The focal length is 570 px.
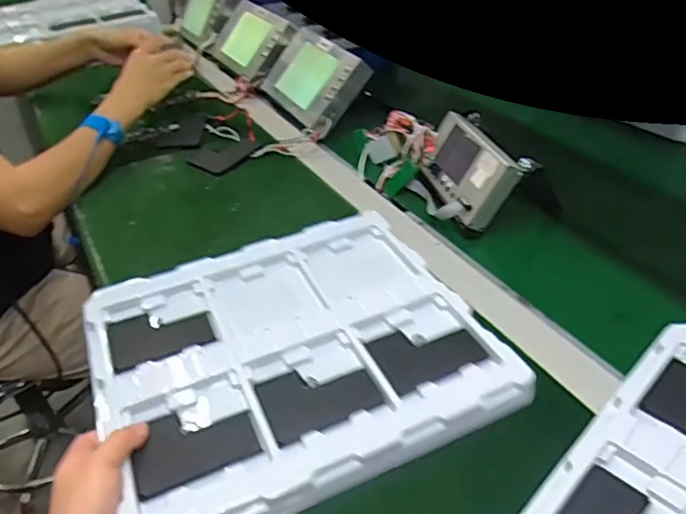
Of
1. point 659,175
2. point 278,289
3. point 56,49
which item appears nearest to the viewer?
point 278,289

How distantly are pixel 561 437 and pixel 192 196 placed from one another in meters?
0.527

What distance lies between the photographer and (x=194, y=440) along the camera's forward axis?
42.8 cm

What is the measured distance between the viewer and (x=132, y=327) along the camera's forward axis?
0.530 meters

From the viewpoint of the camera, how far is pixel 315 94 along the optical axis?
0.832 meters

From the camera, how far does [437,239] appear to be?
2.059 feet

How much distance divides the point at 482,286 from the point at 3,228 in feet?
1.834

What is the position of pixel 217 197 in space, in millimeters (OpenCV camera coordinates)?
(-163, -77, 742)

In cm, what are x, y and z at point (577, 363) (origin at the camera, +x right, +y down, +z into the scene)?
(19.9, 9.0, 48.5)

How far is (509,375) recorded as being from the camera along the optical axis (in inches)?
17.95

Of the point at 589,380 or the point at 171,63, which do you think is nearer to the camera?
the point at 589,380

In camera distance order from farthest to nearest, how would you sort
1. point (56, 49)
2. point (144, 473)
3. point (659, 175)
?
point (56, 49) → point (659, 175) → point (144, 473)

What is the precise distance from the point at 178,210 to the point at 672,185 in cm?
63.8

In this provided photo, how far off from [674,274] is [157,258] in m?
0.557

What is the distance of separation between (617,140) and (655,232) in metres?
0.196

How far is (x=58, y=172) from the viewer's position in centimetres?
72.7

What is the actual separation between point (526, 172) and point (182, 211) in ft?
1.350

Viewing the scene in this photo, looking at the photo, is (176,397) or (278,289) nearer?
(176,397)

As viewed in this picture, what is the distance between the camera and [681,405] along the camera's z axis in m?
0.440

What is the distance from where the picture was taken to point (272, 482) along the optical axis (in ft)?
1.291

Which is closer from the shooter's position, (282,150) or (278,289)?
(278,289)

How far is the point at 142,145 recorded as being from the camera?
0.843 m

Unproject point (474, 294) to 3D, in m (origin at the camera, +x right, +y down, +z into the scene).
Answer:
(0.127, 0.036, 0.550)
